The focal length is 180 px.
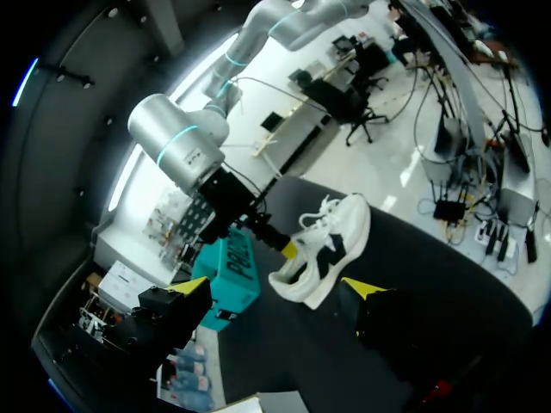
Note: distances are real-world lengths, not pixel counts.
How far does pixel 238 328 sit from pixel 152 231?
351.4cm

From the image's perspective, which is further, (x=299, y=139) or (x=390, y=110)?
(x=299, y=139)

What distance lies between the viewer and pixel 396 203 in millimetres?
1133

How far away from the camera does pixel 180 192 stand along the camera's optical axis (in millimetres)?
2836

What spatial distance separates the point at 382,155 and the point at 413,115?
27.38 inches

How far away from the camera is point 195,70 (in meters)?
2.031

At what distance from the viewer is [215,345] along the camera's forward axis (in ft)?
6.030

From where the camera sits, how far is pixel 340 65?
235.0cm

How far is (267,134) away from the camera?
3.000 metres

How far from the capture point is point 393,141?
1476 mm

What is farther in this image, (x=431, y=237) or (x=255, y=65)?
(x=255, y=65)

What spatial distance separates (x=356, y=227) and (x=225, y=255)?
444 millimetres

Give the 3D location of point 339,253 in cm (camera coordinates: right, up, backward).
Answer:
(12.8, -8.5, -34.6)

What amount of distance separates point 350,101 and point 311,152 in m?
1.405

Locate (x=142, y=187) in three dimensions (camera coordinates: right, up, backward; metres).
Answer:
(-2.576, 0.465, -2.797)

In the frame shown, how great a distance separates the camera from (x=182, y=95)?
2.480 m

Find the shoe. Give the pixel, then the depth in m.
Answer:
[324,249], 0.346 m

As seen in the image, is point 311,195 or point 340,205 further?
point 311,195
